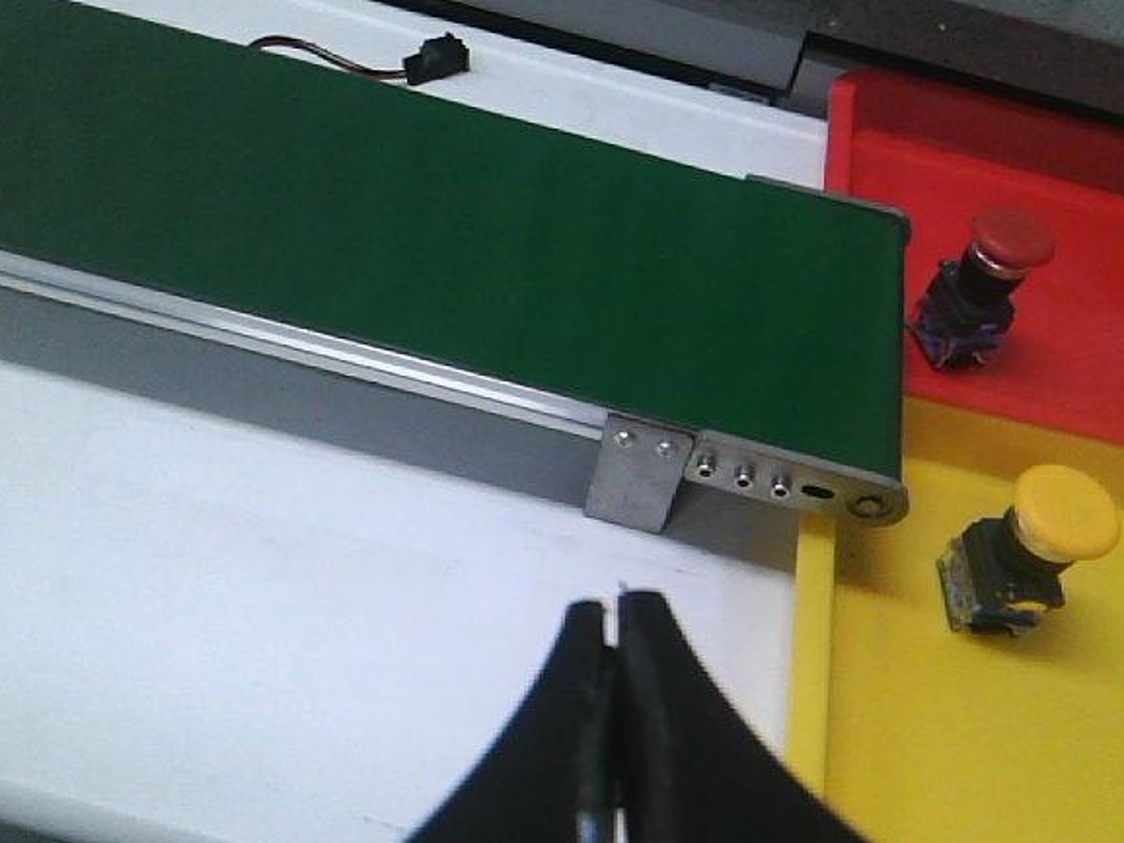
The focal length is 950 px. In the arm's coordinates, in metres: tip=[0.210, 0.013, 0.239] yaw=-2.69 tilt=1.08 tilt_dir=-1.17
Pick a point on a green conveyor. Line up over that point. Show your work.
Green conveyor: pixel (221, 187)
Where the gripper would land: below the image
Gap right in the image ≈ -0.143 m
Gap up in the image ≈ 0.271 m
Image right, in the arm's axes = (cos(yaw), sin(yaw)) = (cos(-2.69), sin(-2.69)) = (-0.900, -0.436)
Image up, in the arm's axes = (-sin(yaw), cos(yaw)) = (0.436, -0.900)
Move = gap right * image right + gap up * image up = -0.143 * (-0.900, -0.436) + 0.271 * (0.436, -0.900) = (0.247, -0.182) m
Target = tip + move = (0.210, 0.013) + (0.247, -0.182) = (0.457, -0.169) m
Length of the move = sqrt(0.247^2 + (-0.182)^2) = 0.307 m
Lined up before the move (within 0.02 m)? 0.307 >= 0.02, so no
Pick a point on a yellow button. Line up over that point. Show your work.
Yellow button: pixel (1066, 511)
Where the gripper would land: below the image
Gap right in the image ≈ 0.172 m
Gap up in the image ≈ 0.139 m
Image right, in the arm's axes = (cos(yaw), sin(yaw)) = (cos(-2.69), sin(-2.69)) = (-0.900, -0.436)
Image up, in the arm's axes = (-sin(yaw), cos(yaw)) = (0.436, -0.900)
Move = gap right * image right + gap up * image up = 0.172 * (-0.900, -0.436) + 0.139 * (0.436, -0.900) = (-0.094, -0.200) m
Target = tip + move = (0.210, 0.013) + (-0.094, -0.200) = (0.116, -0.187) m
Length of the move = sqrt((-0.094)^2 + (-0.200)^2) = 0.221 m
Lined up before the move (within 0.02 m)? 0.221 >= 0.02, so no
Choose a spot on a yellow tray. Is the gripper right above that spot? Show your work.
Yellow tray: pixel (1056, 762)
Where the gripper would land: below the image
Gap right in the image ≈ 0.182 m
Gap up in the image ≈ 0.081 m
Image right, in the arm's axes = (cos(yaw), sin(yaw)) = (cos(-2.69), sin(-2.69)) = (-0.900, -0.436)
Image up, in the arm's axes = (-sin(yaw), cos(yaw)) = (0.436, -0.900)
Move = gap right * image right + gap up * image up = 0.182 * (-0.900, -0.436) + 0.081 * (0.436, -0.900) = (-0.128, -0.152) m
Target = tip + move = (0.210, 0.013) + (-0.128, -0.152) = (0.082, -0.139) m
Length of the move = sqrt((-0.128)^2 + (-0.152)^2) = 0.199 m
Lined up (within 0.02 m)? 0.199 >= 0.02, so no
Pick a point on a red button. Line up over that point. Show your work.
Red button: pixel (1010, 236)
Where the gripper would land: below the image
Gap right in the image ≈ 0.191 m
Gap up in the image ≈ 0.281 m
Image right, in the arm's axes = (cos(yaw), sin(yaw)) = (cos(-2.69), sin(-2.69)) = (-0.900, -0.436)
Image up, in the arm's axes = (-sin(yaw), cos(yaw)) = (0.436, -0.900)
Move = gap right * image right + gap up * image up = 0.191 * (-0.900, -0.436) + 0.281 * (0.436, -0.900) = (-0.049, -0.336) m
Target = tip + move = (0.210, 0.013) + (-0.049, -0.336) = (0.161, -0.323) m
Length of the move = sqrt((-0.049)^2 + (-0.336)^2) = 0.340 m
Lined up before the move (within 0.02 m)? 0.340 >= 0.02, so no
